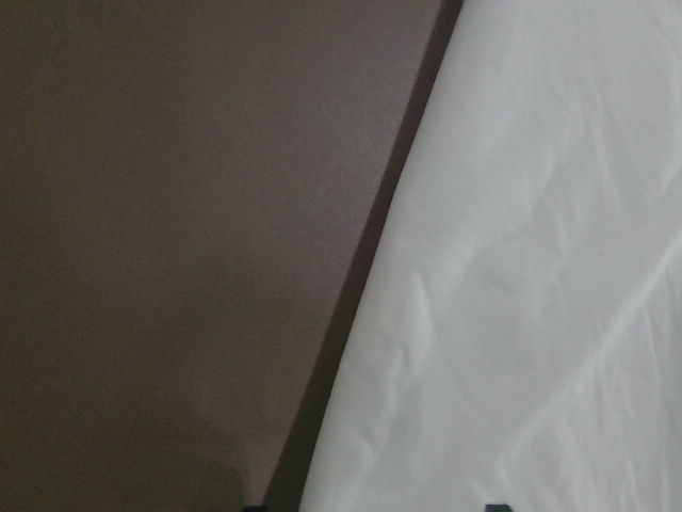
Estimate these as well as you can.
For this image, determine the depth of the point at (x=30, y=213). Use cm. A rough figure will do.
Around 13 centimetres
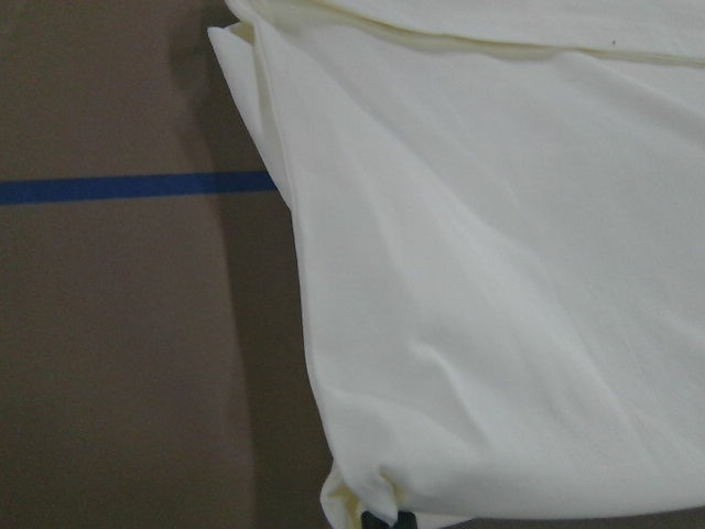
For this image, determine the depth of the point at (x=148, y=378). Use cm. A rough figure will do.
Around 19 centimetres
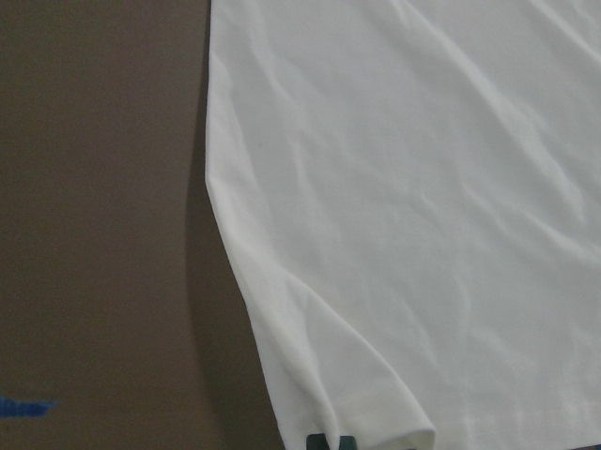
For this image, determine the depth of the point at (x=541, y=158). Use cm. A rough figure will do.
Around 24 centimetres
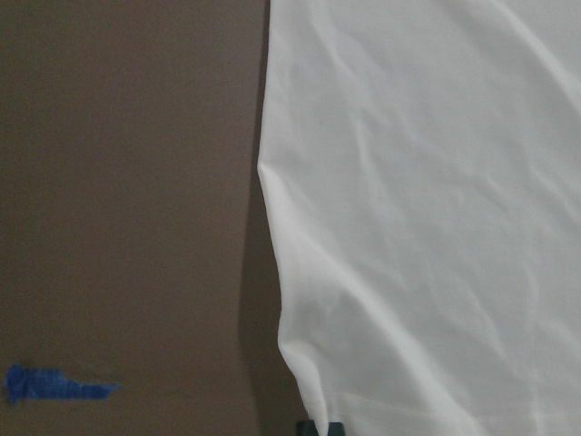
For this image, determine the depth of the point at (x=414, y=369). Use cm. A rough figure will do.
Around 18 centimetres
